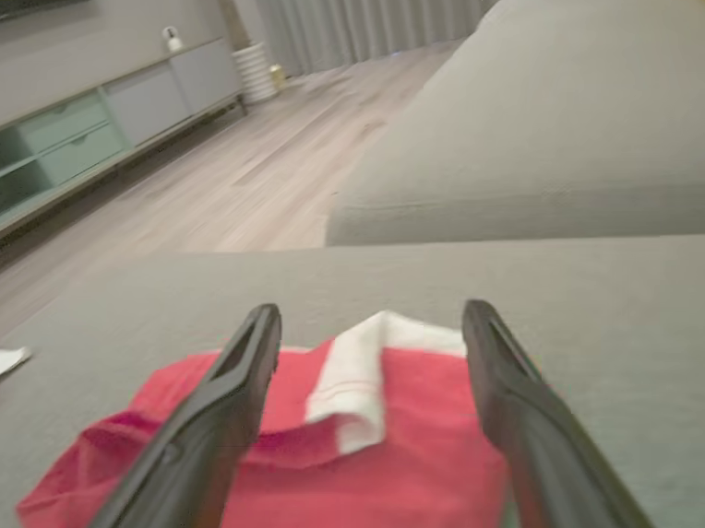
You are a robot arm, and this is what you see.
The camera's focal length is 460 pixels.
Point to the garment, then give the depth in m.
(364, 484), 0.14 m
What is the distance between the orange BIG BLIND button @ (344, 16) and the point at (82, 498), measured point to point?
No orange BIG BLIND button in view, so I can't say.
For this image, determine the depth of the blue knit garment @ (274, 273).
I can't spot any blue knit garment.
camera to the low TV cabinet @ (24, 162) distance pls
1.94 m.
